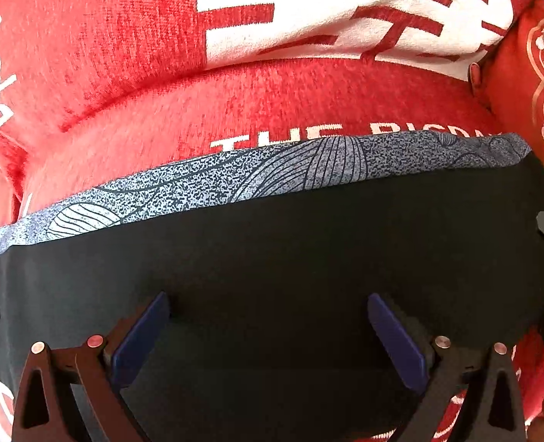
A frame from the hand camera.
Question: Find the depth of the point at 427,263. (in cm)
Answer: 10.6 centimeters

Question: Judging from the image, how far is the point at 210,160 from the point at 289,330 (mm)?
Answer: 98 millimeters

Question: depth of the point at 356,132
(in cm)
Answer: 16.1 centimeters

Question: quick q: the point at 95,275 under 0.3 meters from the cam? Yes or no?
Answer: Yes

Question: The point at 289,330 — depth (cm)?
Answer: 9.8 centimeters

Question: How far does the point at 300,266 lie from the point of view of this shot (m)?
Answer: 0.112 meters

